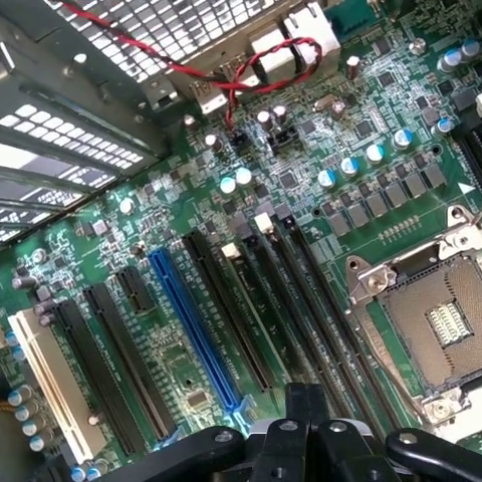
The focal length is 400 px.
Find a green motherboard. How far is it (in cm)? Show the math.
Location: (171, 220)
Endpoints: (205, 121), (425, 425)
Apparent size = sqrt((425 - 205)^2 + (425 - 121)^2) = 375 px
Real size: about 19.2 cm
Depth = focal length * real size / apparent size = 400 * 19.2 / 375 = 20.5 cm
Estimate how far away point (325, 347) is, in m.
0.200
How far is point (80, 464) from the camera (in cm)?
21.3
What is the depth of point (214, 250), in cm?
20.9
